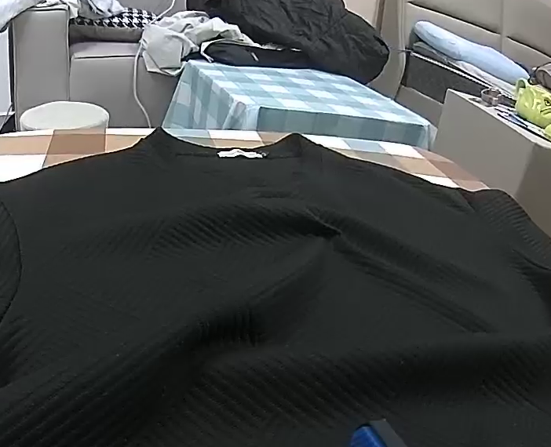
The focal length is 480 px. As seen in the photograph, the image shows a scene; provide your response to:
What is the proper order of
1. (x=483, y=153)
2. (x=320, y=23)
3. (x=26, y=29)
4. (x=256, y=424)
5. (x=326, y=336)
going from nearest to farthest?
(x=256, y=424), (x=326, y=336), (x=483, y=153), (x=26, y=29), (x=320, y=23)

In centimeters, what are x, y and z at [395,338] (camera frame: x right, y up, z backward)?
(9.5, -8.4, -35.7)

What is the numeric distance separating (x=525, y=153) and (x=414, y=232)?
60.6cm

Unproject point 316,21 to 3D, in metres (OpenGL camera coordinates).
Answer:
(0.217, 0.853, -1.928)

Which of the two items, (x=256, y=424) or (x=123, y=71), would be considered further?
(x=123, y=71)

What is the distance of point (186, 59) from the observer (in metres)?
1.707

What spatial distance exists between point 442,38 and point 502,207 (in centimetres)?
237.1

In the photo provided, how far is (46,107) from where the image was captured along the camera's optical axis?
1586 mm

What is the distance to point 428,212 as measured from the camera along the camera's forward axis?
1.905 ft

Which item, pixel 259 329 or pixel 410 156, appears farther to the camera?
pixel 410 156

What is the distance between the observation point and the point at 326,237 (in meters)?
0.474

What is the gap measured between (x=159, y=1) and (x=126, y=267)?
2.231m

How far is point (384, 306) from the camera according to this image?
15.51 inches

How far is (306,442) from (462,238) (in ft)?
1.237

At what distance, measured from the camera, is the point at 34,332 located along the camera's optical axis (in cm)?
27.0

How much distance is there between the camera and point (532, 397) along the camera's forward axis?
33.4 centimetres

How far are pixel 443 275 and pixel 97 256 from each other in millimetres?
325

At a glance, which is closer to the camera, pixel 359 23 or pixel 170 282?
pixel 170 282

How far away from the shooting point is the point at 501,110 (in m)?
1.203

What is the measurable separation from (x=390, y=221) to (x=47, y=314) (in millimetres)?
378

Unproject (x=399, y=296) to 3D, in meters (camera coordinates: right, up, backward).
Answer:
(0.112, -0.060, -0.413)

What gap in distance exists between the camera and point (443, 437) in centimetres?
28.0

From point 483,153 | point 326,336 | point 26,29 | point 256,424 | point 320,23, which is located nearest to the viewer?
point 256,424
